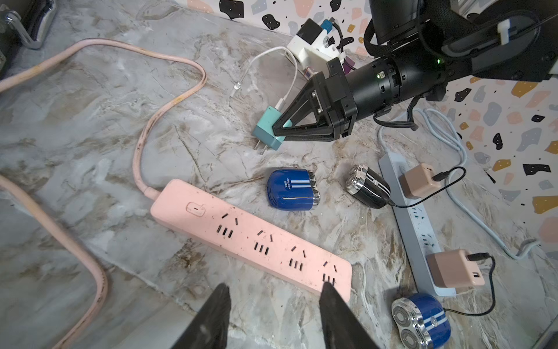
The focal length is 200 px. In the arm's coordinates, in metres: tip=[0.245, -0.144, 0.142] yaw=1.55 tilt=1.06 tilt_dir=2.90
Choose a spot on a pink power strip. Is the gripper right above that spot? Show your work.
Pink power strip: at (187, 210)
Going straight down, the gripper lands at: (229, 301)
Offset right in the picture ≈ -0.057 m
Offset up in the picture ≈ 0.073 m
Picture right, in the arm's axes = (cos(yaw), sin(yaw)) = (cos(1.55), sin(1.55)) = (0.021, 1.000)
Picture up, in the arm's axes = (-sin(yaw), cos(yaw)) = (-1.000, 0.021)
Move = offset right × picture right + offset up × picture up = -0.057 × (0.021, 1.000) + 0.073 × (-1.000, 0.021) = (-0.074, -0.055) m
Goal = tip + move = (0.245, -0.144) + (-0.074, -0.055) = (0.171, -0.199) m
Distance to move = √((-0.074)² + (-0.055)²) = 0.092 m
Lined up (within 0.02 m)? 0.092 ≥ 0.02, so no
